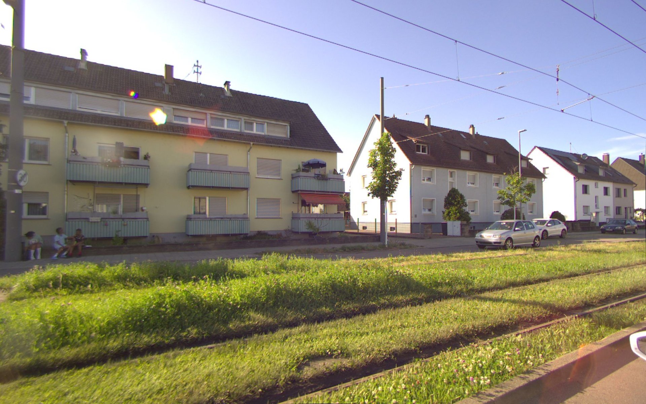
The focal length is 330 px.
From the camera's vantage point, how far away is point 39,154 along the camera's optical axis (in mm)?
17424

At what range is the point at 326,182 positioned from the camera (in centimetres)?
2451

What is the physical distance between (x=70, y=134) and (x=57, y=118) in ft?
3.11

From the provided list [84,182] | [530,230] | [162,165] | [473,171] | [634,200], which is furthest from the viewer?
[634,200]

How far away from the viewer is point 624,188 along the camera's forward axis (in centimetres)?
5371

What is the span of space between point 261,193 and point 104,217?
368 inches

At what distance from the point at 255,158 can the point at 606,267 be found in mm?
19679

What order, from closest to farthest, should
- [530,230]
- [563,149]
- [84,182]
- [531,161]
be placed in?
[530,230] → [84,182] → [531,161] → [563,149]

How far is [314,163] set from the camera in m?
24.9

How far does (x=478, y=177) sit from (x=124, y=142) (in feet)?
106

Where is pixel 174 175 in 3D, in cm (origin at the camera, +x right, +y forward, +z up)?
(-935, 2050, 173)

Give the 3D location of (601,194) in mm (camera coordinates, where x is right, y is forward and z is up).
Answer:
(41552, 49809, 1465)

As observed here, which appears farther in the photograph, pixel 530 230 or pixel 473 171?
pixel 473 171

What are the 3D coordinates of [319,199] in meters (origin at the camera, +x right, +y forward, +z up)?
(-0.41, 23.48, 0.30)

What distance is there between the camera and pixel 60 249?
12.9 m

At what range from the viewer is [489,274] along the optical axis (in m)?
7.30

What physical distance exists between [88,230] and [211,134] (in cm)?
842

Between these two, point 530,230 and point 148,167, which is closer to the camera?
point 530,230

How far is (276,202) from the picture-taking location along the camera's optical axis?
24.0 meters

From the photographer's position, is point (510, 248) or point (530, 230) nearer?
point (510, 248)

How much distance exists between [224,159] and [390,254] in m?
13.8

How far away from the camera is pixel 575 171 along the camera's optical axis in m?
46.6

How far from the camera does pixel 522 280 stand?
7.36m
